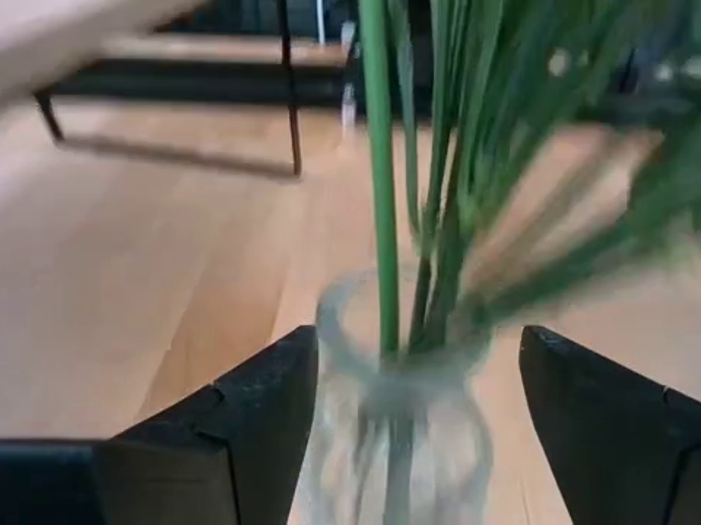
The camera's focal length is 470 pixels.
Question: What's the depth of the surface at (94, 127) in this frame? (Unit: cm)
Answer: The surface at (94, 127) sits about 40.3 centimeters away.

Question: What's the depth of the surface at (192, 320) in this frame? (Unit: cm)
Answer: The surface at (192, 320) sits about 24.5 centimeters away.

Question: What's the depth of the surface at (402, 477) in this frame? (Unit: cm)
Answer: The surface at (402, 477) sits about 18.3 centimeters away.

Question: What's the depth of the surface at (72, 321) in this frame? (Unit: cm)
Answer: The surface at (72, 321) sits about 24.4 centimeters away.

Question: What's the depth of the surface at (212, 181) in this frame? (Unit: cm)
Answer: The surface at (212, 181) sits about 34.4 centimeters away.

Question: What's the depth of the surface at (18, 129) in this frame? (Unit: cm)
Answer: The surface at (18, 129) sits about 40.3 centimeters away.

